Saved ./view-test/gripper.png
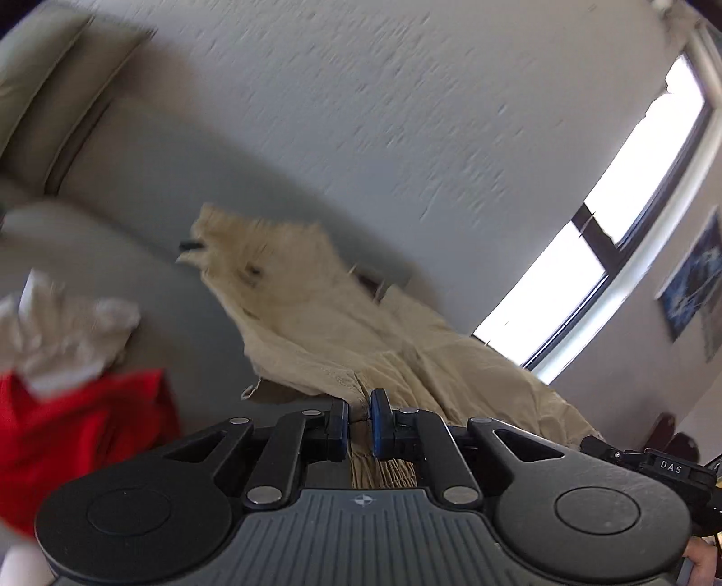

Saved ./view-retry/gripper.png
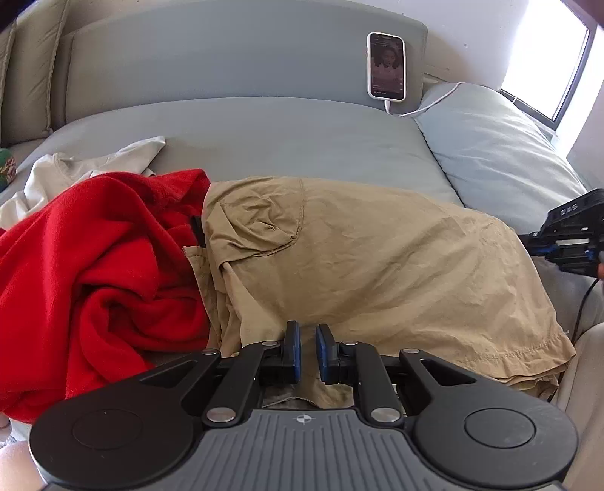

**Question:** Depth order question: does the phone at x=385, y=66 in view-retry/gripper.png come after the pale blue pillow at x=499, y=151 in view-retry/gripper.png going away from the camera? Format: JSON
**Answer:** {"result": true}

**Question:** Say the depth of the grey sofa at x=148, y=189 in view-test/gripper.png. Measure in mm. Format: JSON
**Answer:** {"result_mm": 599}

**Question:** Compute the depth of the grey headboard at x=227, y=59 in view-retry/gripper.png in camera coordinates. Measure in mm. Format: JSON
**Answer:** {"result_mm": 454}

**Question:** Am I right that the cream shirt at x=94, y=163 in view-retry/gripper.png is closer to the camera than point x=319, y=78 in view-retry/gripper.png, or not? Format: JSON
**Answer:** {"result": true}

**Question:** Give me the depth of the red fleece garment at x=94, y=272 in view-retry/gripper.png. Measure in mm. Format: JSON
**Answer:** {"result_mm": 104}

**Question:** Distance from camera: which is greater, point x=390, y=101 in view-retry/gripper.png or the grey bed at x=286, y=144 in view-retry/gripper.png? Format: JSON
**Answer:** {"result": "point x=390, y=101 in view-retry/gripper.png"}

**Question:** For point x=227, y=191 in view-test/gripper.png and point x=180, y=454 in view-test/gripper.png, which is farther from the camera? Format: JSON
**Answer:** {"result": "point x=227, y=191 in view-test/gripper.png"}

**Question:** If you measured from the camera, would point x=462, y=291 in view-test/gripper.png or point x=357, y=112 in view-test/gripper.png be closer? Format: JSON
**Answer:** {"result": "point x=357, y=112 in view-test/gripper.png"}

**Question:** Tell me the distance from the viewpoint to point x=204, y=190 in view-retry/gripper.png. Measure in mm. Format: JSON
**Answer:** {"result_mm": 238}

